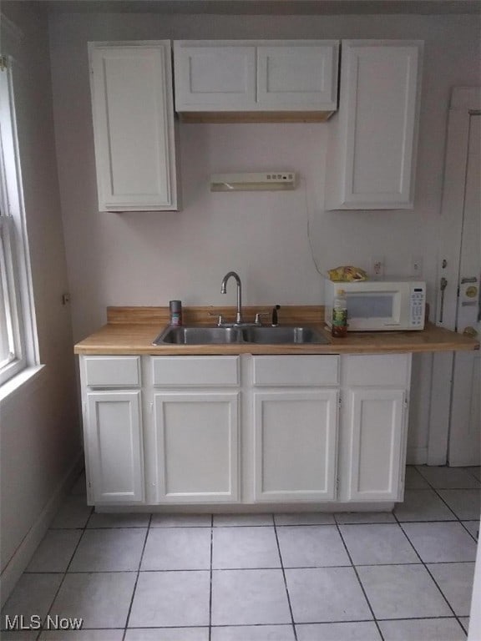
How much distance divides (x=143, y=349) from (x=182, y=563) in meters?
0.95

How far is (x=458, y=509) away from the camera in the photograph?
2205 mm

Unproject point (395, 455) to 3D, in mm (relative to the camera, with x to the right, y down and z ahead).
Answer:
(756, 658, 2049)

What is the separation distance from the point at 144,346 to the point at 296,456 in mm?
904

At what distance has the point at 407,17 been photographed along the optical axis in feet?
7.42

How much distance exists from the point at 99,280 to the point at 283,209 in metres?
1.16

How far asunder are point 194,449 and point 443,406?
158 cm

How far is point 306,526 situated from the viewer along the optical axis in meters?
2.08

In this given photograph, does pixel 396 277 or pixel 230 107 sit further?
pixel 396 277

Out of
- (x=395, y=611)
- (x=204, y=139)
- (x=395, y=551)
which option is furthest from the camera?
(x=204, y=139)

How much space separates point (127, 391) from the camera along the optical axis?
1981 mm

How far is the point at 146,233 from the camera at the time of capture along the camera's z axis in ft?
8.01

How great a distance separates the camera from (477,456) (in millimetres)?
2623

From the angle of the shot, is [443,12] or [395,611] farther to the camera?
[443,12]

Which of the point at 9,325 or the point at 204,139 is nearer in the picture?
the point at 9,325

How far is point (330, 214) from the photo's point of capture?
2438mm

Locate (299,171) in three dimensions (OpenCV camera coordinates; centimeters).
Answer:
(34, -85, 239)

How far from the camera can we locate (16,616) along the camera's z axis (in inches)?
62.0

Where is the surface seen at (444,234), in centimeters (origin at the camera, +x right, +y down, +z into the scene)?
(119, -50, 245)

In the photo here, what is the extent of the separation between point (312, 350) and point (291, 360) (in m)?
0.11

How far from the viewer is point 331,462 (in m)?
2.04

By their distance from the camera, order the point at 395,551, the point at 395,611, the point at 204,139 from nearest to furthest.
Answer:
the point at 395,611
the point at 395,551
the point at 204,139

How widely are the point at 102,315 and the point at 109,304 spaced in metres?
0.09
